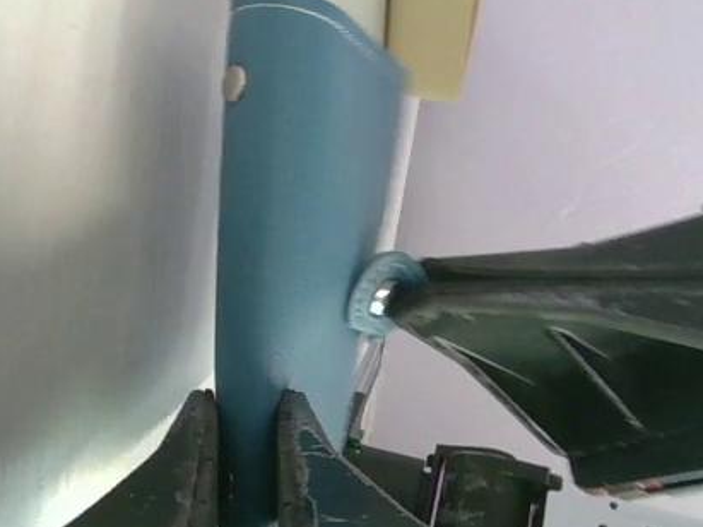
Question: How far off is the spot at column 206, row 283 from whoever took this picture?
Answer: approximately 7.5 in

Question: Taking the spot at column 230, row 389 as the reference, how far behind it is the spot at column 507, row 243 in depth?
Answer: approximately 26.3 in

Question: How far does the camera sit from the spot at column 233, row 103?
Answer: approximately 5.1 in

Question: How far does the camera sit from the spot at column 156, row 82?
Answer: approximately 5.6 in

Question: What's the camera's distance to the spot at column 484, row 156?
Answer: approximately 30.7 in

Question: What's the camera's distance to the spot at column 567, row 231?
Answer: approximately 30.9 in

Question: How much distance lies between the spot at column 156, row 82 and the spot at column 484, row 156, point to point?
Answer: approximately 26.2 in

